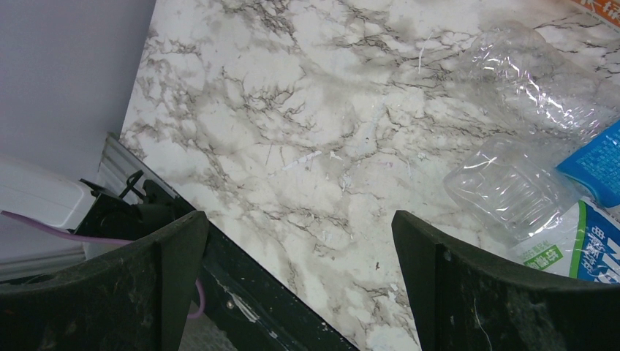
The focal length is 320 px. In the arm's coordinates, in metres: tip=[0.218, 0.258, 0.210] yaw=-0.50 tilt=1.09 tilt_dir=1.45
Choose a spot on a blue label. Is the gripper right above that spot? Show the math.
Blue label: at (591, 166)
Where the gripper would land: (419, 210)
Offset right in the picture: about 0.124 m
Offset up in the picture: about 0.028 m
Picture right, in the arm's axes = (cos(yaw), sin(yaw)) = (cos(-0.50), sin(-0.50)) = (0.878, -0.479)
Picture up, in the arm's axes = (-sin(yaw), cos(yaw)) = (0.479, 0.878)
Move = offset right * picture right + offset up * picture up = 0.124 * (0.878, -0.479) + 0.028 * (0.479, 0.878) = (0.122, -0.035) m
Goal = tip + move = (0.218, 0.258) + (0.122, -0.035) = (0.340, 0.223) m
Length of the move = sqrt(0.122^2 + (-0.035)^2) = 0.127 m
Lined up (within 0.02 m)? 0.127 >= 0.02, so no
